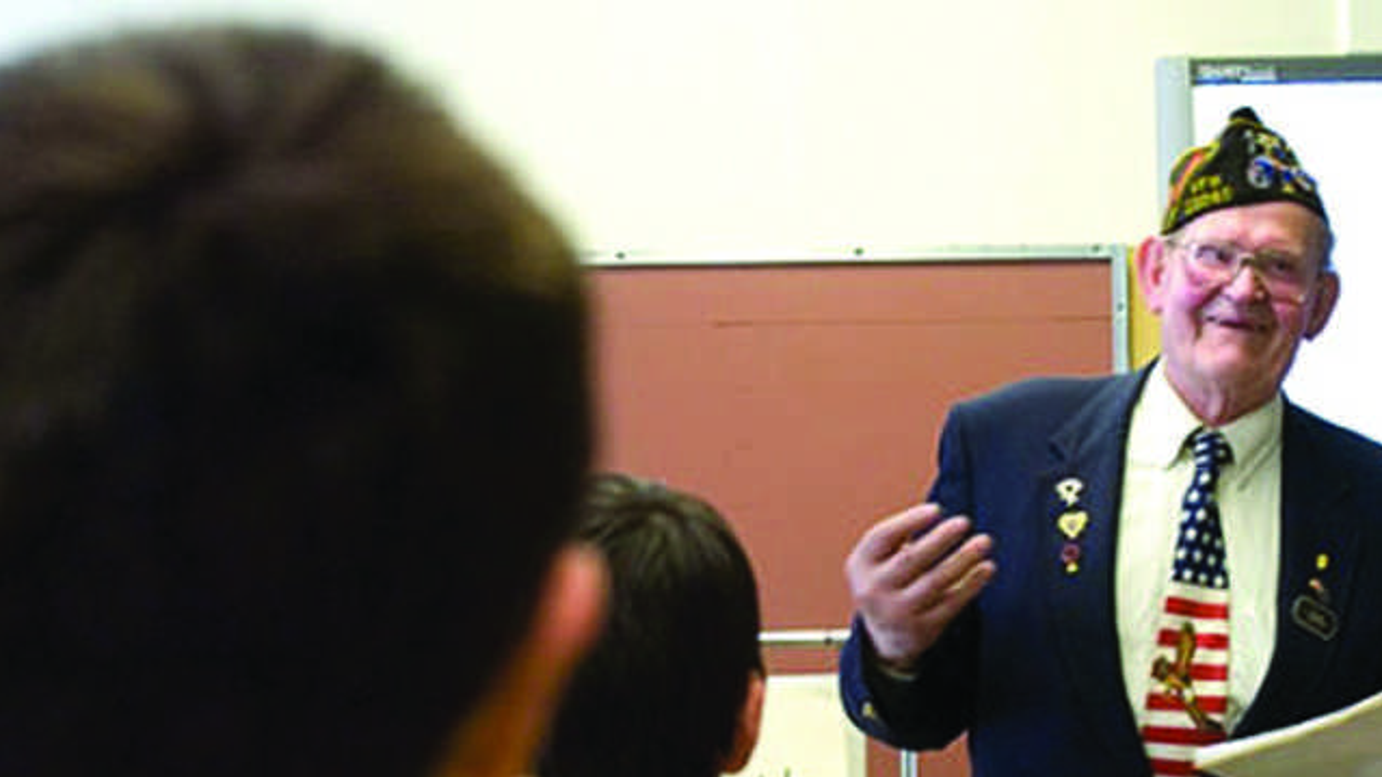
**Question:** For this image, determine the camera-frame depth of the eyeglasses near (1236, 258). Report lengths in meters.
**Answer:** 2.78 m

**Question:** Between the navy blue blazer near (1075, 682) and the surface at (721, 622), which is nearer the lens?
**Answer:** The surface at (721, 622)

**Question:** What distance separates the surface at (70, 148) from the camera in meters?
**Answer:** 1.31 m

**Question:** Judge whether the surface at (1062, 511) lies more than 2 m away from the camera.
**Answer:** Yes

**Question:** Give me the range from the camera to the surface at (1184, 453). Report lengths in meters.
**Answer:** 2.80 m

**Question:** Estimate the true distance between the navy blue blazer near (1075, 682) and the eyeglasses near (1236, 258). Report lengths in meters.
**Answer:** 0.41 m

